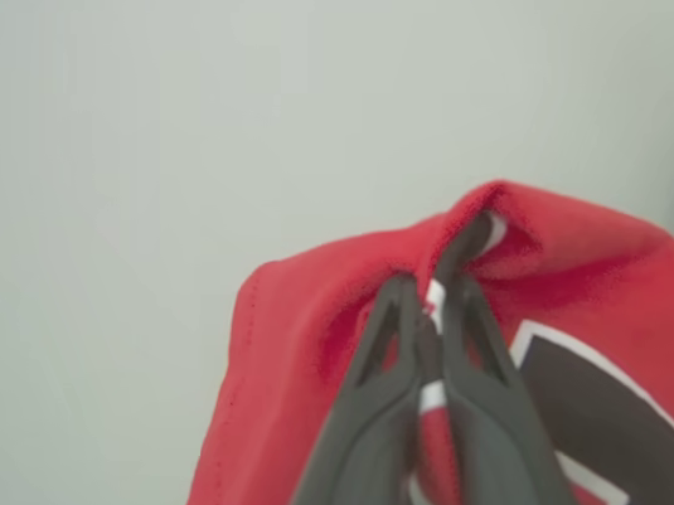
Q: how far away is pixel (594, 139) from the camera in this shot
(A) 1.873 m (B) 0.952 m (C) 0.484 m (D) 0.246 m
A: C
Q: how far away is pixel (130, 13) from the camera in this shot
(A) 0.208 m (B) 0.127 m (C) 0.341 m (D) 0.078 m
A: C
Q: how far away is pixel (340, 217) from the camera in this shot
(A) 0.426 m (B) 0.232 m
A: A
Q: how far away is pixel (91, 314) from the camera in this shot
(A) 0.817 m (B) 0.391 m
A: B
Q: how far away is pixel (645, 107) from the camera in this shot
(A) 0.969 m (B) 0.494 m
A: B
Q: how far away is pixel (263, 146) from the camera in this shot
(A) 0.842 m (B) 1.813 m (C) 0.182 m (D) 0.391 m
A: D
